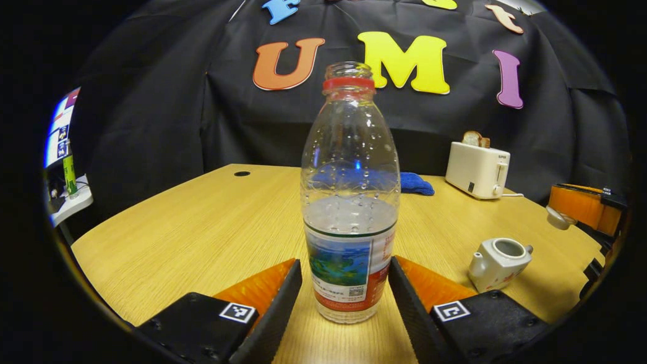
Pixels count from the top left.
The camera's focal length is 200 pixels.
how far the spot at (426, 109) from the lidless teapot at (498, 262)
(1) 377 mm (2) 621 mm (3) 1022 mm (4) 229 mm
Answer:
2
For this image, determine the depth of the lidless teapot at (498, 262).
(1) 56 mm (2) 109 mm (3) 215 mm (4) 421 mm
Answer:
2
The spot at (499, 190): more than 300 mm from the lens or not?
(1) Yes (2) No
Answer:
1
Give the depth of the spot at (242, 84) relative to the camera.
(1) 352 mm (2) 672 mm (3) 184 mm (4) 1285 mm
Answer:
2
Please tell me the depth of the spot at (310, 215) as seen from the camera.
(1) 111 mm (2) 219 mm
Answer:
1
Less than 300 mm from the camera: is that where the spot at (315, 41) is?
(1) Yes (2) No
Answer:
2
